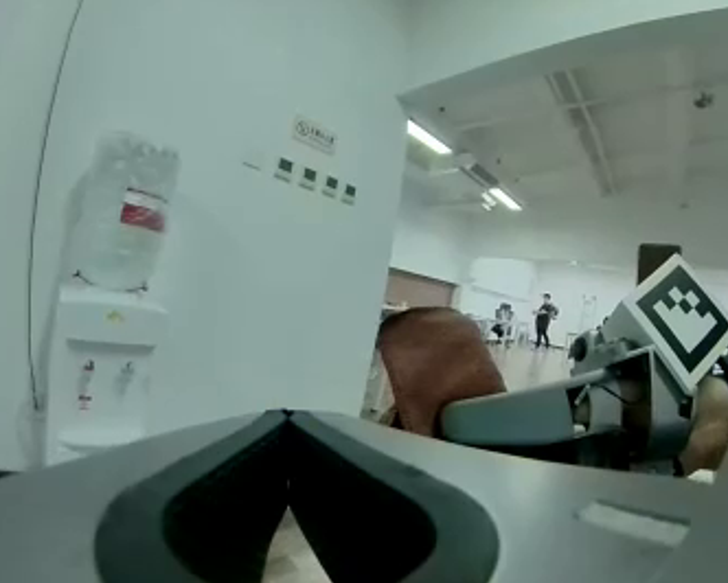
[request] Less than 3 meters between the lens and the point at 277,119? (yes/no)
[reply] Yes
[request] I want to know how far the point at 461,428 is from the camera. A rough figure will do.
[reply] 19 centimeters
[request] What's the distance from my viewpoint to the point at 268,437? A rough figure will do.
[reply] 9 centimeters
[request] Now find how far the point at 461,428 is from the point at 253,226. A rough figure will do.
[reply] 120 centimeters
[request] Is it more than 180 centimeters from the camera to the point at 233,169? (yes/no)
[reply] No
